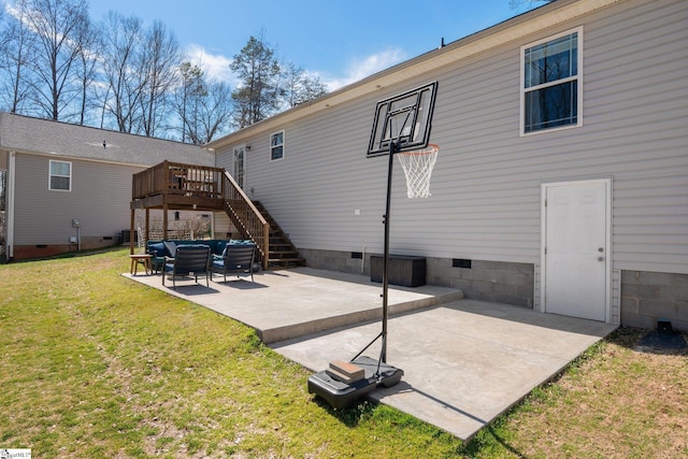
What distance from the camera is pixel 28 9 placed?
20.6 meters

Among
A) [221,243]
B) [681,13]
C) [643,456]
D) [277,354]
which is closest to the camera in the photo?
[643,456]

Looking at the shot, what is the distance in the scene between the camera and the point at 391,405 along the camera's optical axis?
2.82 m

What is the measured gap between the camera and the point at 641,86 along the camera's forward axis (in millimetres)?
5105

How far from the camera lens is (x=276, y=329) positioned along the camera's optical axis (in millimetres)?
4340

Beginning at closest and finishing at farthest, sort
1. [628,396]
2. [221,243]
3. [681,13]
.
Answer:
[628,396], [681,13], [221,243]

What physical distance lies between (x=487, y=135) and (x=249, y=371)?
5.80 metres

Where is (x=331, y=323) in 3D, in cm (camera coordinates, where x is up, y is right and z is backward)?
(-129, -17, -490)

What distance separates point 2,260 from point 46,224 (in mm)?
2069

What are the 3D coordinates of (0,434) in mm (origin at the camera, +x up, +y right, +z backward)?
(-1568, -2624, -2713)

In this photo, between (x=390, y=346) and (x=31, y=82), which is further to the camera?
(x=31, y=82)

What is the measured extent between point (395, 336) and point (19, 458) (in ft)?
11.8

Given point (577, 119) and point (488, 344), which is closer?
point (488, 344)

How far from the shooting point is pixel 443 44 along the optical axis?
7.19 meters

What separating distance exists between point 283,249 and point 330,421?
8689 millimetres

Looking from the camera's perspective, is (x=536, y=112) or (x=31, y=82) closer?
(x=536, y=112)

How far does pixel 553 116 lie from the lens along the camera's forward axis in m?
5.97

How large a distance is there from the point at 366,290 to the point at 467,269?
2.05 metres

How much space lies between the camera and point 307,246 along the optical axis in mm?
10852

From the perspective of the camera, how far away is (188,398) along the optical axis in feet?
10.6

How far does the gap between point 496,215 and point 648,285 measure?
7.91ft

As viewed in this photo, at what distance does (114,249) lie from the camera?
598 inches

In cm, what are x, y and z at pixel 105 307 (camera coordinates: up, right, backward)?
(-137, -416, -620)
